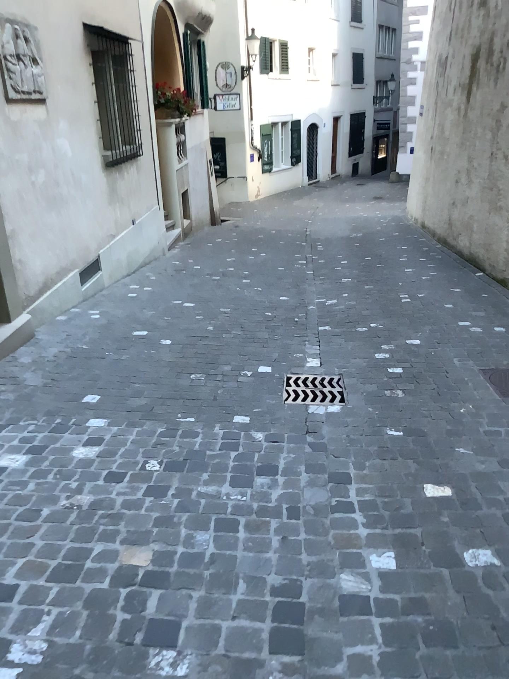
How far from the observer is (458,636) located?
160 centimetres

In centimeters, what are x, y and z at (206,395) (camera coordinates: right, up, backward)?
(-28, -38, -341)

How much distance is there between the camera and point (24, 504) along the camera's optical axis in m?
2.26

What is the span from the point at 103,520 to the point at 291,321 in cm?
304

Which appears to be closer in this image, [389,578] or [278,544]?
[389,578]

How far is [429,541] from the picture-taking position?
200 centimetres

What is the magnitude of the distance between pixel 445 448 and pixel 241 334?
222 cm

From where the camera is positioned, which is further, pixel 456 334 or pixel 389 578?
pixel 456 334

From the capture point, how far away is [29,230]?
462 centimetres

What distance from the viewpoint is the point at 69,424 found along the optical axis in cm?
300

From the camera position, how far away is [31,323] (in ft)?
16.0

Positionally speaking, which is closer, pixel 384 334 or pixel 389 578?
pixel 389 578

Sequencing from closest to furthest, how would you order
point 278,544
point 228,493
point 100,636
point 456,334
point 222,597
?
point 100,636 < point 222,597 < point 278,544 < point 228,493 < point 456,334

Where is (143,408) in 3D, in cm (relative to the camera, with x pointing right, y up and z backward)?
(-62, -43, -321)

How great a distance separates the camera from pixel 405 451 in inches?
105

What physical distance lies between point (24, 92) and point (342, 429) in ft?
12.2

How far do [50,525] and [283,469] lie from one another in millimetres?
996

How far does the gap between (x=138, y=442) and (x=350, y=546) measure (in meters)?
1.22

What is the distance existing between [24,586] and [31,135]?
3.90 metres

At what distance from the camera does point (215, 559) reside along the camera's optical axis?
1938 mm

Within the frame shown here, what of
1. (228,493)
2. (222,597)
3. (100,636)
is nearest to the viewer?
(100,636)

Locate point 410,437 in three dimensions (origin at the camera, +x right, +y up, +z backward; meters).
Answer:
(0.78, -0.52, -2.81)

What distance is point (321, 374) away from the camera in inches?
148
